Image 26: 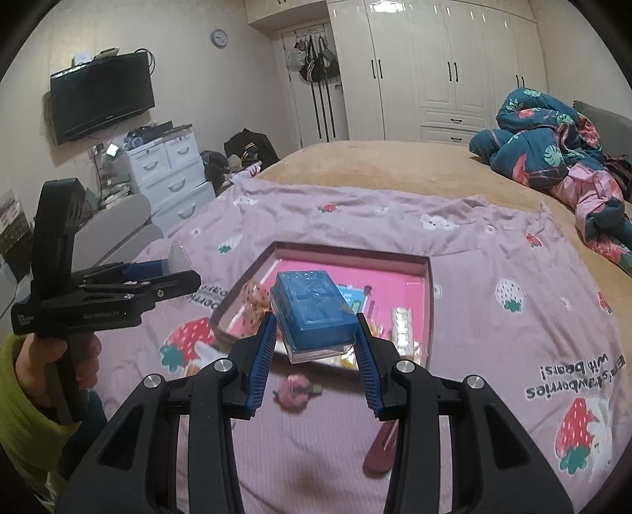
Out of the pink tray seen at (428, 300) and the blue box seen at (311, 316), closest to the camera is the blue box.
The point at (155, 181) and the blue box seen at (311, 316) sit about 150.3 cm from each other.
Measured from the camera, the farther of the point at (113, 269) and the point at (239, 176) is the point at (239, 176).
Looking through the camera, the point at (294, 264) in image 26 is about 47.4 cm away.
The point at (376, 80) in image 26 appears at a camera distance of 193.2 cm.
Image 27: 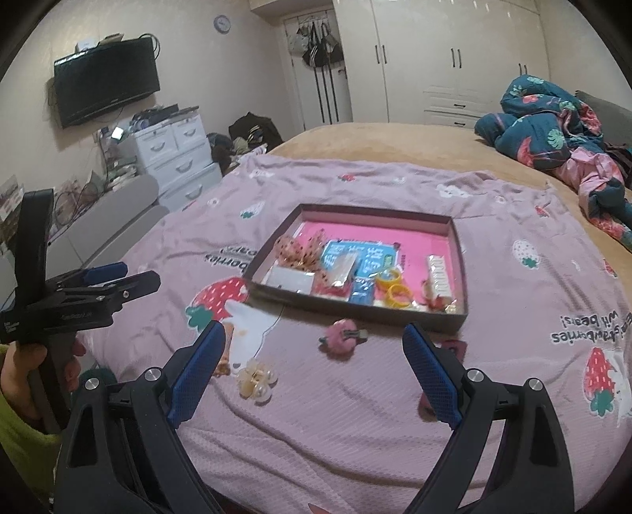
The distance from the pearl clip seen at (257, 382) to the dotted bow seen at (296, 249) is 21.1 cm.
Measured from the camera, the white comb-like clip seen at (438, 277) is 28.3 cm away.
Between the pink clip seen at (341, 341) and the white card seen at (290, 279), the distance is 12.5 cm.
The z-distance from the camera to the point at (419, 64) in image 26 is 164.7 cm.
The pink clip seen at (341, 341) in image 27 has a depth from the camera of 24.6 cm.
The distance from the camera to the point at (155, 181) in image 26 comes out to 117.0 cm.
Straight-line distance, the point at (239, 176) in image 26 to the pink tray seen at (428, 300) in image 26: 169.7 cm.
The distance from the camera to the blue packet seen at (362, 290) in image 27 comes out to 30.1 cm.
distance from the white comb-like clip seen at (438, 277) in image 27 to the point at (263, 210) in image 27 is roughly 39.3 cm
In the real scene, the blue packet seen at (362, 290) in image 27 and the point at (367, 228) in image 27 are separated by 18.3 cm, point to point.
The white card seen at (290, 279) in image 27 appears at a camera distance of 33.7 cm.
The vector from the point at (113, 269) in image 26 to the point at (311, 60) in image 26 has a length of 342.1 cm.
